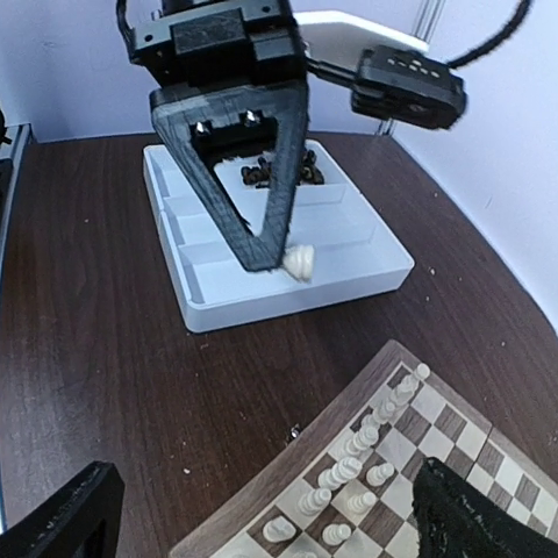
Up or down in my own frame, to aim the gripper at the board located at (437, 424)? Down.
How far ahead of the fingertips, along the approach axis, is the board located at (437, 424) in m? 0.178 m.
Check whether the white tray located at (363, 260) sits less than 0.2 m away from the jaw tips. No.
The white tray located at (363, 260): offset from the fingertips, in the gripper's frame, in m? 0.127 m to the right; 0.090 m down; 0.387 m forward.
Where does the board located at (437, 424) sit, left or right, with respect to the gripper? Right.
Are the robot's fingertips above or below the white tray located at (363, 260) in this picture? Below.
